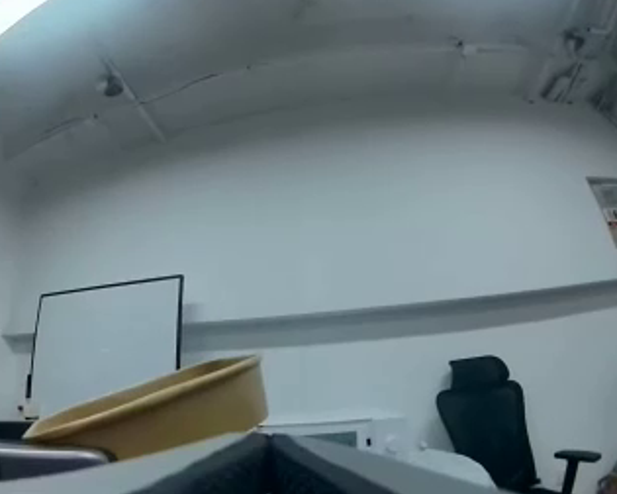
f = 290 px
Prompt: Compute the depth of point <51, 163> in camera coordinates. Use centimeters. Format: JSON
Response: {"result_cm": 219.6}

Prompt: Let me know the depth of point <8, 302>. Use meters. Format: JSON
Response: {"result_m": 1.791}

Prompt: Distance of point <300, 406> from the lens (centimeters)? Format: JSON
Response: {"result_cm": 146.5}

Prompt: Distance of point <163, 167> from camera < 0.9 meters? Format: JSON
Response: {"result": false}

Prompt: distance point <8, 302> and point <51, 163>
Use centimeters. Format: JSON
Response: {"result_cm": 137.3}

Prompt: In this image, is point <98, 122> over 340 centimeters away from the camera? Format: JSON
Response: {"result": false}

